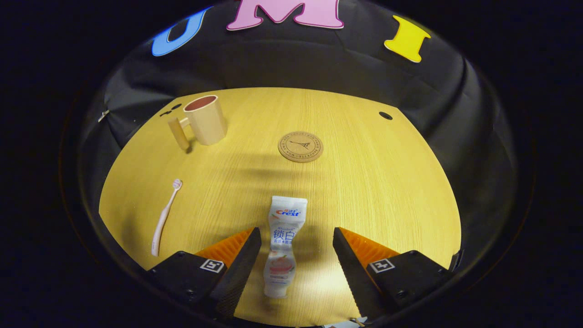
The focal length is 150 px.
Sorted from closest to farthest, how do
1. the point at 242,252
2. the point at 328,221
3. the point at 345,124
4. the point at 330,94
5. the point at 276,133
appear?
the point at 242,252 < the point at 328,221 < the point at 276,133 < the point at 345,124 < the point at 330,94

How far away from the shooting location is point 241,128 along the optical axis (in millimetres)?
335

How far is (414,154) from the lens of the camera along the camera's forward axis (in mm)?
318

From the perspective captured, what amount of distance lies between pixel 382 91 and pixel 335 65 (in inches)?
8.95

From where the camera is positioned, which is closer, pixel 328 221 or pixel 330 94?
pixel 328 221

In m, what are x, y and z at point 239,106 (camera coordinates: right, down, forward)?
(-0.165, -0.218, 0.401)

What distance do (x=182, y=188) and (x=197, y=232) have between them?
10.1 centimetres

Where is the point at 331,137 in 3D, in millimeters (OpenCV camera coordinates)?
(91, -81, 327)

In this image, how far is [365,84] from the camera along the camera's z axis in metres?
0.425

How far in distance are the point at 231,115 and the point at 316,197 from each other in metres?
0.343

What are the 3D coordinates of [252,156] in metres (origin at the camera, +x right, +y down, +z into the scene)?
(-0.079, -0.026, 0.277)

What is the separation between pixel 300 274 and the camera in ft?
0.473

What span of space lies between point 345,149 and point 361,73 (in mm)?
381

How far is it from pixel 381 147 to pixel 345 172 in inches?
6.19

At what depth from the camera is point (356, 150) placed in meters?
0.307

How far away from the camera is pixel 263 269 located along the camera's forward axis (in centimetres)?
14.5

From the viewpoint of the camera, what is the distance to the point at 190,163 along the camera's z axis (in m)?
0.256

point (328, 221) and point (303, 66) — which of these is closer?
point (328, 221)

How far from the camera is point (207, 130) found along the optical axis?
25.8 centimetres

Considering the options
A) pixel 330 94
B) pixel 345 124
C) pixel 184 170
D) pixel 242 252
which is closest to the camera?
pixel 242 252

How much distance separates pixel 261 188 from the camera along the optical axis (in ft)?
0.761

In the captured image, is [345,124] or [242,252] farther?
[345,124]

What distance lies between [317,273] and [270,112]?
42.6 cm
